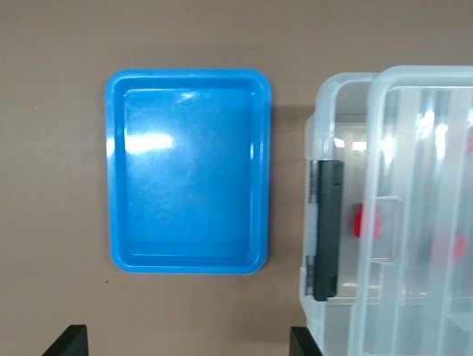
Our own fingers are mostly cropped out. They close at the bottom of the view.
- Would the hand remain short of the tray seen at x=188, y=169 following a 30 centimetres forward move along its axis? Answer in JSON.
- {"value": true}
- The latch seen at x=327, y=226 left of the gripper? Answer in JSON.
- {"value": false}
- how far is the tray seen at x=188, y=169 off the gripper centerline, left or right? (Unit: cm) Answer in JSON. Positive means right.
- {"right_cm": -2.8}
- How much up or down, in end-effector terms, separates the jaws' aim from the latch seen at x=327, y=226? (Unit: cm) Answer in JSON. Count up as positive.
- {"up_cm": 2.7}
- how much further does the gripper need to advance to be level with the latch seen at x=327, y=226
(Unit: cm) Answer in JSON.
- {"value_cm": 26.5}
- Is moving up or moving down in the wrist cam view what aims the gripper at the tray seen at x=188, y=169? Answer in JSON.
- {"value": "up"}
